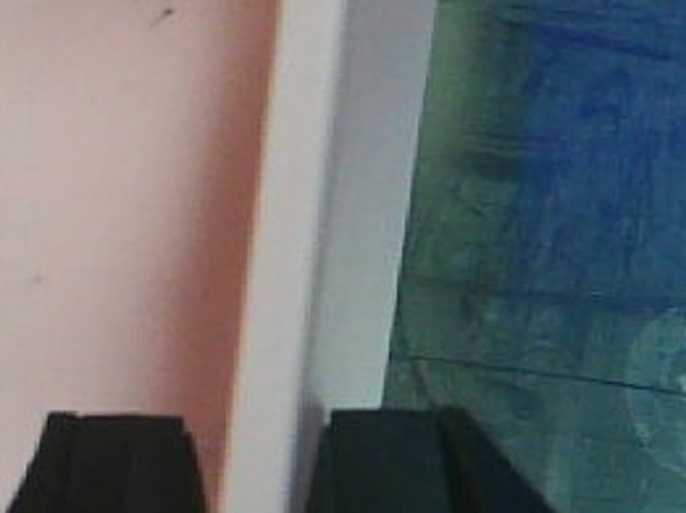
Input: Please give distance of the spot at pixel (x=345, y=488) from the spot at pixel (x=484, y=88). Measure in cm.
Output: 33.9 cm
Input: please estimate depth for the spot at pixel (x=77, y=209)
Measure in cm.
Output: 20.1 cm
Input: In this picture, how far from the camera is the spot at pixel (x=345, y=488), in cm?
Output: 10.3 cm
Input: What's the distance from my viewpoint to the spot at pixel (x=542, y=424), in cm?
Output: 35.7 cm
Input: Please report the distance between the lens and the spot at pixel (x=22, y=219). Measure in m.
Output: 0.202 m
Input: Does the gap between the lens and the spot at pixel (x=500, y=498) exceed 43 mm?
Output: yes
